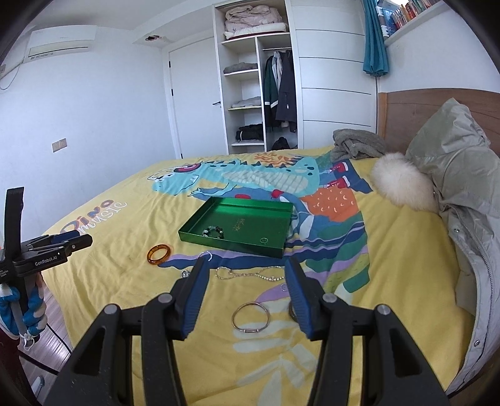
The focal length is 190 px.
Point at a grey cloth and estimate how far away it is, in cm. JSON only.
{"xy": [358, 144], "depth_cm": 77.3}
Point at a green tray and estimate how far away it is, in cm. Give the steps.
Pixel: (247, 221)
Endpoints: (192, 215), (288, 231)
Size in the image = √((288 − 192)² + (231 − 215)²) = 97 px
True size ≈ 30.8 cm
Depth = focal length × true size ÷ size in the image = 190 × 30.8 ÷ 97 = 60.3 cm
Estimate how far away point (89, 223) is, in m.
0.669
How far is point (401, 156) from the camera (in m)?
0.431
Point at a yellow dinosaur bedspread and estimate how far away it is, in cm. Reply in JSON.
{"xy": [372, 251], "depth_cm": 32.3}
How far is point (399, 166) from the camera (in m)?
0.399
